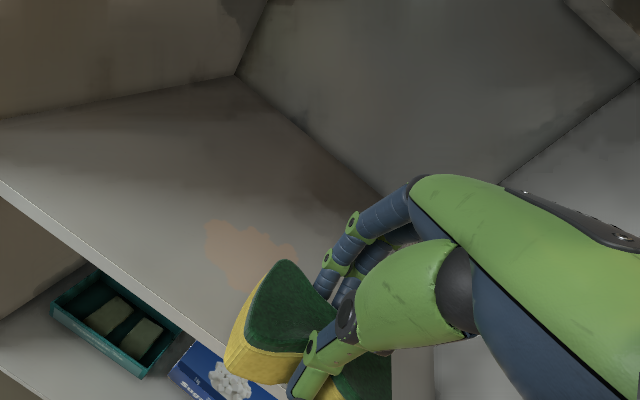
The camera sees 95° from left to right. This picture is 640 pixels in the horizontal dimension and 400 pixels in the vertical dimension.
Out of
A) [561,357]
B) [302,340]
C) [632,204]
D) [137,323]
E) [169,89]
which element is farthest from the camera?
[137,323]

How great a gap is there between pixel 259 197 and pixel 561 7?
406 millimetres

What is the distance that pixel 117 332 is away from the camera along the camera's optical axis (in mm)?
458

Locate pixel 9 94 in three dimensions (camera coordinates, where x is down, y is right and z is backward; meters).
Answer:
(-0.076, -0.224, -0.211)

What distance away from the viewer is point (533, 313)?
0.172 ft

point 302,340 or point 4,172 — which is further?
point 4,172

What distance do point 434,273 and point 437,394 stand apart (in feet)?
0.916

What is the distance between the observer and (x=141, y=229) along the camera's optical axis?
225 millimetres

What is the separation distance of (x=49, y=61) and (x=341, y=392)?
0.303 m

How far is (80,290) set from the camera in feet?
1.498

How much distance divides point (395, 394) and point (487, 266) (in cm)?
25.1

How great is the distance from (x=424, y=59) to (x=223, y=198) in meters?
0.322

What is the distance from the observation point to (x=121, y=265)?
0.200 metres

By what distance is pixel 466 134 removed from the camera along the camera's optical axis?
0.425 meters

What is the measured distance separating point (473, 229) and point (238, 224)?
0.785ft

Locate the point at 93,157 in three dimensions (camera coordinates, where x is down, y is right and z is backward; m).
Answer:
(-0.035, -0.187, -0.241)

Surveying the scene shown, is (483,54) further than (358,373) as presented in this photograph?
Yes

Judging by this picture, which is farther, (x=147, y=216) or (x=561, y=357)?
(x=147, y=216)

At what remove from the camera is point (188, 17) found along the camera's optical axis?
0.310 m

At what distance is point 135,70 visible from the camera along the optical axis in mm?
298

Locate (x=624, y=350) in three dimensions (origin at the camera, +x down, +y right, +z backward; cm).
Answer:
(2.1, 4.3, -4.1)

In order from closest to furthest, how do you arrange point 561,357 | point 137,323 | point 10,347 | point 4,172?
point 561,357, point 4,172, point 10,347, point 137,323

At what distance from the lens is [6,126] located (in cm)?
21.7
